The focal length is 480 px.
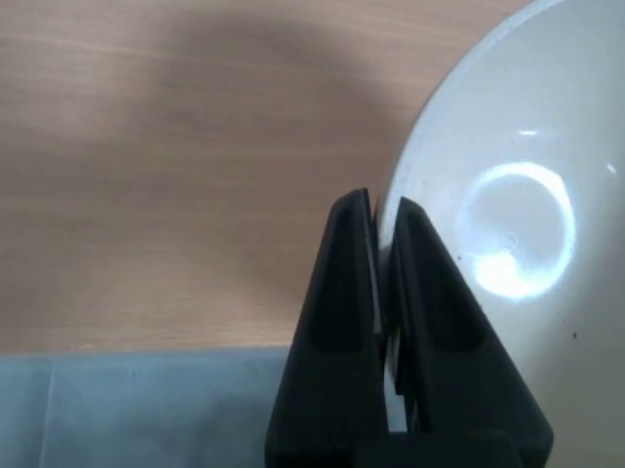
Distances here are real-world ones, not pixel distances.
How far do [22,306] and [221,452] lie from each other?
0.801m

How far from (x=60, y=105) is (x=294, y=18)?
0.396ft

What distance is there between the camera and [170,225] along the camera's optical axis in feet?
0.648

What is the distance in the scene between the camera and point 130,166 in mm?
202

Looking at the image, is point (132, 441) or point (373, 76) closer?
point (373, 76)

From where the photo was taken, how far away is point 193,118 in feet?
0.710

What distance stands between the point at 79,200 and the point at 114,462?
80.6cm

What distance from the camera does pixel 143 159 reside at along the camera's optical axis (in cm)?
20.5

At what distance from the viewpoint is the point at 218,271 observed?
0.195 m

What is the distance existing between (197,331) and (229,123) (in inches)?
3.73

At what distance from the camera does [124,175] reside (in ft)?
0.659

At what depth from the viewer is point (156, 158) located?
0.206 m

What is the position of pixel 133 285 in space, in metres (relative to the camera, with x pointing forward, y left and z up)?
(0.187, 0.068, -0.019)

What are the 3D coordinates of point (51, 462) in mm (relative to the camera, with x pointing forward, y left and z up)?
(818, 434, -383)

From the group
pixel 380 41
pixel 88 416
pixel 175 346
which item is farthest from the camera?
pixel 88 416

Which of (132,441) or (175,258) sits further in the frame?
(132,441)

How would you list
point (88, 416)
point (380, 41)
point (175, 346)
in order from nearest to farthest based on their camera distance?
point (175, 346) < point (380, 41) < point (88, 416)

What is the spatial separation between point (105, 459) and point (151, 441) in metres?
0.077

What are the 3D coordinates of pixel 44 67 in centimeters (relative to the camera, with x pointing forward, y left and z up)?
(21.0, 11.4, 7.2)

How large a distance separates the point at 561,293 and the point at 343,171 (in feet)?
0.352

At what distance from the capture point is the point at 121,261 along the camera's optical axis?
0.620 ft

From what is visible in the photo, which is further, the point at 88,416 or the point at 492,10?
the point at 88,416

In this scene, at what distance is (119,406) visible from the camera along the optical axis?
0.851m
